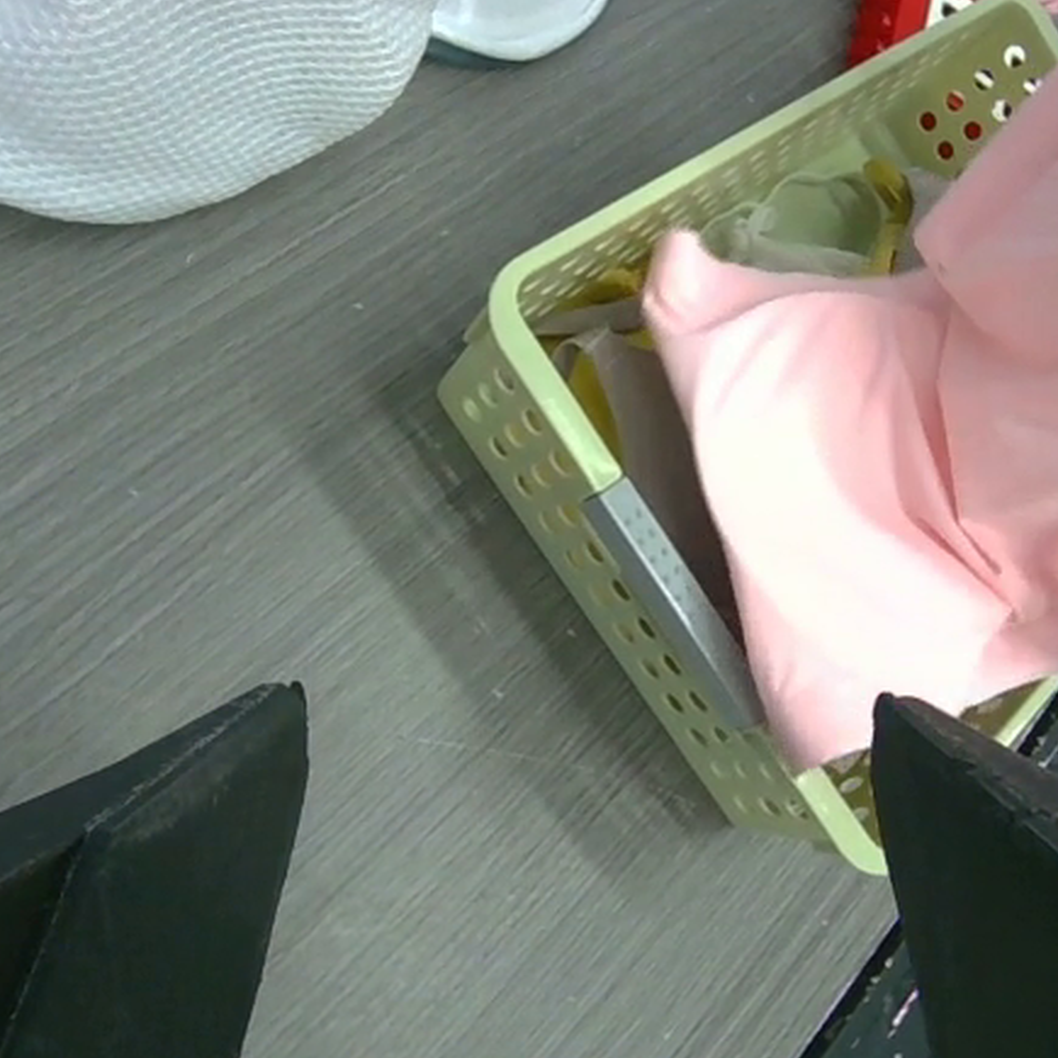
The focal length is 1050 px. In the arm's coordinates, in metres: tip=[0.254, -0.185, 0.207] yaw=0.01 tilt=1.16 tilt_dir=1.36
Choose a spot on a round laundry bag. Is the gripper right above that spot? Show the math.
Round laundry bag: at (105, 105)
Spot straight below the gripper: (309, 776)
Offset right in the picture: about -0.074 m
Offset up in the picture: about 0.161 m
Picture right, in the arm's axes = (cos(yaw), sin(yaw)) = (cos(0.01), sin(0.01)) = (1.000, 0.010)
Picture up, in the arm's axes = (-sin(yaw), cos(yaw)) = (-0.010, 1.000)
Move = offset right * picture right + offset up * picture up = -0.074 * (1.000, 0.010) + 0.161 * (-0.010, 1.000) = (-0.076, 0.160) m
Target = tip + move = (0.254, -0.185) + (-0.076, 0.160) = (0.178, -0.025) m
Distance to move = sqrt((-0.076)^2 + 0.160^2) = 0.177 m
Lined up (within 0.02 m)? 0.177 >= 0.02, so no
